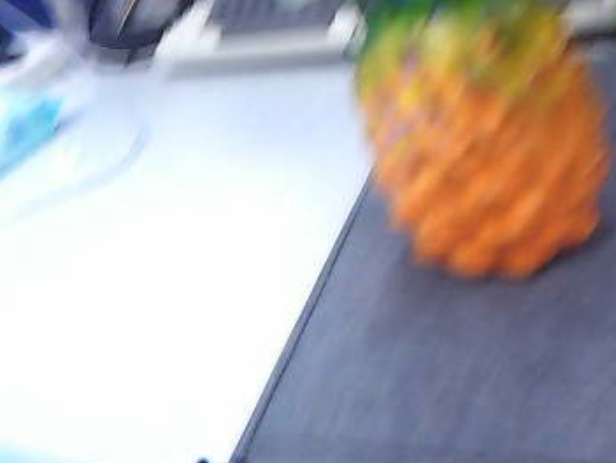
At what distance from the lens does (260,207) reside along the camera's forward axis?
1.706 feet

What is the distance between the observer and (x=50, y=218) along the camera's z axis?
585 millimetres

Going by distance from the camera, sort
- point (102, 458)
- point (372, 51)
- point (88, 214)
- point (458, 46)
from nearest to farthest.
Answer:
1. point (458, 46)
2. point (372, 51)
3. point (102, 458)
4. point (88, 214)

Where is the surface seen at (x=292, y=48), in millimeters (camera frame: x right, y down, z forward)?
(-14, -163, 700)

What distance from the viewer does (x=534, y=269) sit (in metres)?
0.36

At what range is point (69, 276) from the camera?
0.51 m

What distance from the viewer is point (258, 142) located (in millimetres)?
605

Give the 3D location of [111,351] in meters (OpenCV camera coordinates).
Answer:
(-0.104, 0.063, 0.429)

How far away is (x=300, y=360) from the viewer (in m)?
0.36

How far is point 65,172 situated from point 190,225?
0.590ft

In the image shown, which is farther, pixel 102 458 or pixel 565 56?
pixel 102 458

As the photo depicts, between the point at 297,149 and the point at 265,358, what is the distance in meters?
0.22

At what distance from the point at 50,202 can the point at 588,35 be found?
1.382ft

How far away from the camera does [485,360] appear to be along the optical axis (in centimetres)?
32.8

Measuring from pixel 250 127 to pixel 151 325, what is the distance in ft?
0.79

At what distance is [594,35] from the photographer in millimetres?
577

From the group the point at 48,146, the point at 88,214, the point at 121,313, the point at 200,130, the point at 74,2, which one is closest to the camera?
the point at 121,313

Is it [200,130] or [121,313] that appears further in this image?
[200,130]

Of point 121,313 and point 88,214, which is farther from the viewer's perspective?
point 88,214

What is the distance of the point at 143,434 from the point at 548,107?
9.01 inches

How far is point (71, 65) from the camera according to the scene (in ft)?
2.96

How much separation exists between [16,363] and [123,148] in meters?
0.26

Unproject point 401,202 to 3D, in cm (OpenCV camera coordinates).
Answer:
(4.2, -1.3, 36.0)
